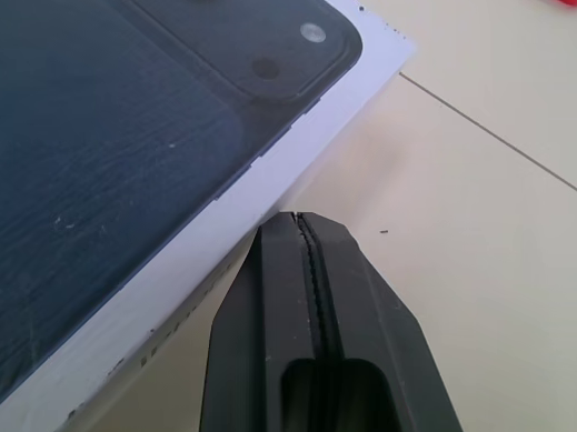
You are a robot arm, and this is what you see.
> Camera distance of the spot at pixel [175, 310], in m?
0.074 metres.
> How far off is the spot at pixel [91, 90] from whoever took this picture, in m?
0.087 metres.
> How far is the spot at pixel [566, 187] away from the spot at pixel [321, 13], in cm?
16.2 centimetres.
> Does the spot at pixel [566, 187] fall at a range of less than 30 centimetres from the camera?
Yes.
